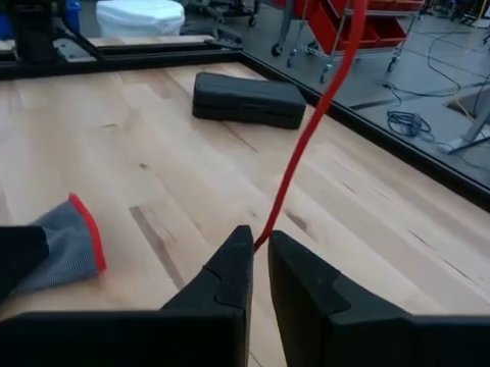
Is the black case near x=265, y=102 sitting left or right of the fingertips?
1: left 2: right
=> 2
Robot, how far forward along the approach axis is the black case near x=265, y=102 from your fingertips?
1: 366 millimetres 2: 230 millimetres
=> 1
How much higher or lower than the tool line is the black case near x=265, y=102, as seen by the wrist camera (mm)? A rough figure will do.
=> 3 millimetres up
